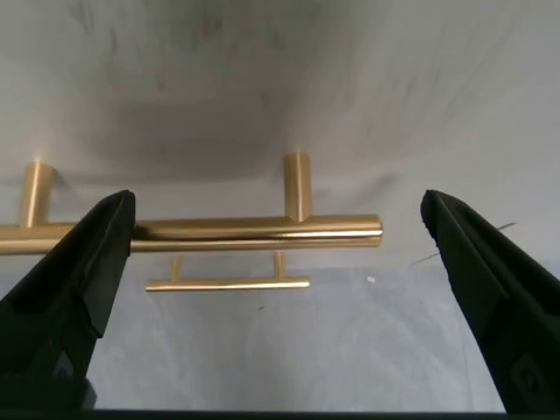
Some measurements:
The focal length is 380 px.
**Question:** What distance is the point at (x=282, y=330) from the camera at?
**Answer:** 0.536 meters

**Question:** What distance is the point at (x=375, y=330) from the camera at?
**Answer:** 0.539 meters

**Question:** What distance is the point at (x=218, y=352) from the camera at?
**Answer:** 0.526 meters

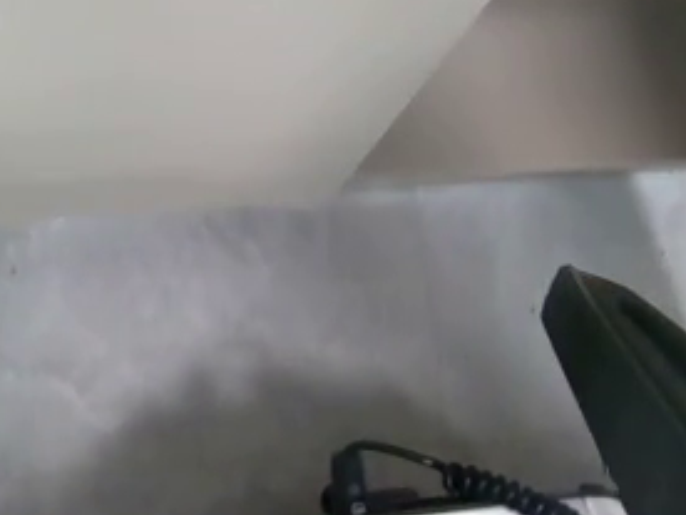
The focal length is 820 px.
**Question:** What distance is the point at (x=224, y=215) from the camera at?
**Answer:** 0.833 meters

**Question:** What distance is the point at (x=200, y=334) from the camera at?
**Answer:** 0.798 meters

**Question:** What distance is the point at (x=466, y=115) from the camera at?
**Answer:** 0.785 meters

